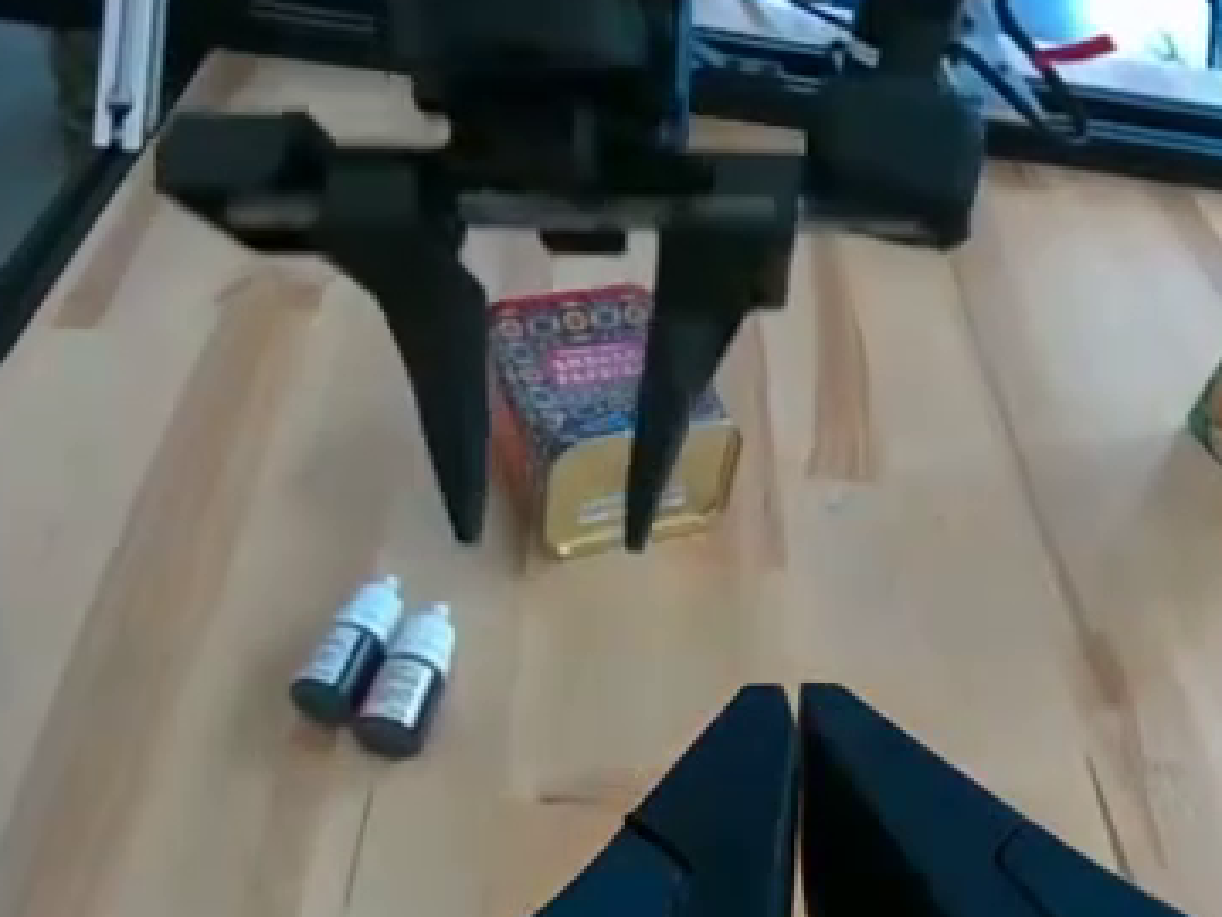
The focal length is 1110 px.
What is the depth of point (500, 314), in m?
0.374
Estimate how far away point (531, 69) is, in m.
0.200
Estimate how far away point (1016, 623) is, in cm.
37.4
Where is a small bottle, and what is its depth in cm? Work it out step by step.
Location: (402, 697)
Endpoints: (380, 755), (439, 606)
Apparent size = sqrt((439 - 380)^2 + (755 - 606)^2) = 160 px
Physical size: about 4.5 cm
Depth = focal length * physical size / apparent size = 1110 * 4.5 / 160 = 31.2 cm
